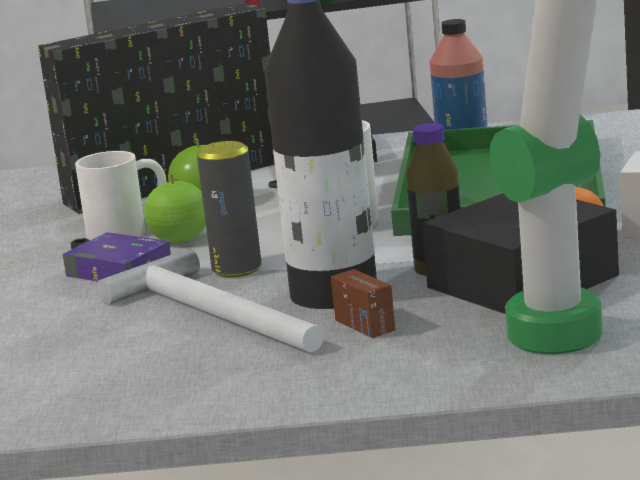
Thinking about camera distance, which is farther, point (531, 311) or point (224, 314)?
point (224, 314)

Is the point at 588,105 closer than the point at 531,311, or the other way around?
the point at 531,311

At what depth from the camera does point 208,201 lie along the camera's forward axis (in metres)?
1.71

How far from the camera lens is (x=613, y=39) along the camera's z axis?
5.30m

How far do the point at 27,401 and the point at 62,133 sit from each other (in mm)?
552

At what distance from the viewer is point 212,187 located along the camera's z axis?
1697mm

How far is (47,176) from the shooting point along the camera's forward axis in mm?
2153

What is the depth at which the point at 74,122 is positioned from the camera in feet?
6.42

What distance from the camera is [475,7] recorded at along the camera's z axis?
5.21 meters

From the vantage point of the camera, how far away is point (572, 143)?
142.2 cm

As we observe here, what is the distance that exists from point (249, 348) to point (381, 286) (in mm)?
136

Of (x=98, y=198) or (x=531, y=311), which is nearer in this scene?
(x=531, y=311)

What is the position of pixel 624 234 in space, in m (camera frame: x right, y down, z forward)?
(0.315, -0.006, 1.724)

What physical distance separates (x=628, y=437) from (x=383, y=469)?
47.1 cm

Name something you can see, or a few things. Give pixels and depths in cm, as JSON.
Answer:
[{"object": "hammer", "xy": [207, 299], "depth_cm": 162.3}, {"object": "box", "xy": [363, 303], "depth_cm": 153.7}]

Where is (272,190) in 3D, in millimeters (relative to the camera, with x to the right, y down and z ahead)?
(-57, -59, 2000)

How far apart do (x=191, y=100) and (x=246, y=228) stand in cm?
35.4

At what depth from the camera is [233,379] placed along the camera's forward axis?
148.5cm
